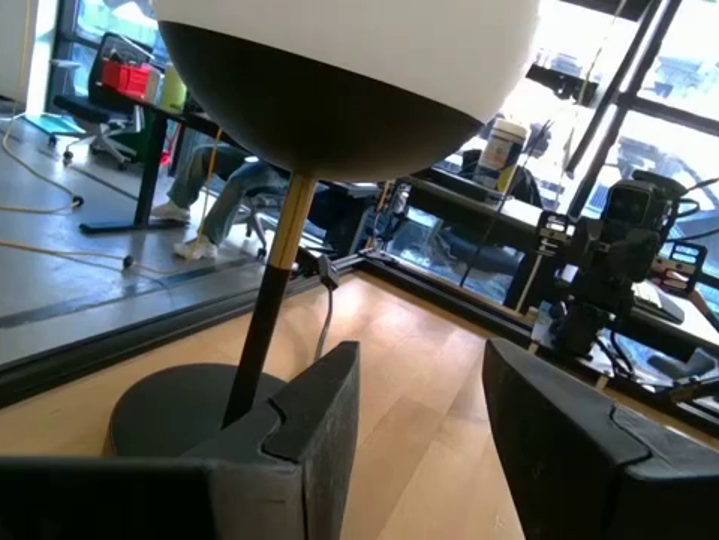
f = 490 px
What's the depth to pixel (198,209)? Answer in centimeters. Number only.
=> 349.4
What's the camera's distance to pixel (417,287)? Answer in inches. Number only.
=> 32.1
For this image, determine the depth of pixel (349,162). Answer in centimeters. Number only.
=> 22.9
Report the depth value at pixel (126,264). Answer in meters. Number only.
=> 2.579
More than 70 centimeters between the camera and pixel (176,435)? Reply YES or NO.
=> NO
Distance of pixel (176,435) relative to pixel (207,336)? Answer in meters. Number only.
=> 0.183
